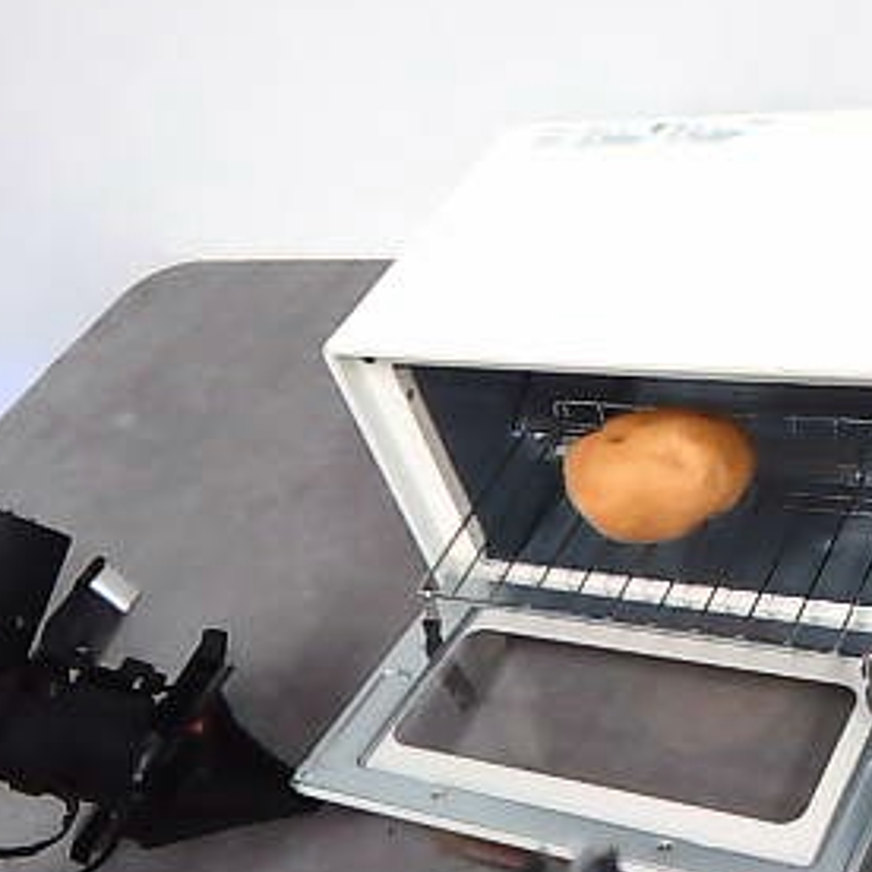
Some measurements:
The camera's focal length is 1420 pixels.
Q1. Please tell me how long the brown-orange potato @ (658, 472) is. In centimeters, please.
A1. 9.1 centimeters

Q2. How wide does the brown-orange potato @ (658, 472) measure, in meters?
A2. 0.064 meters

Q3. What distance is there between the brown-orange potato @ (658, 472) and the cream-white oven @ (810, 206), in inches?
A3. 5.4 inches

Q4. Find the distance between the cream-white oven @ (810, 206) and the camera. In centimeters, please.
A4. 64.7 centimeters

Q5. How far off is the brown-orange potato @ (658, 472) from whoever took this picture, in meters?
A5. 0.665 meters

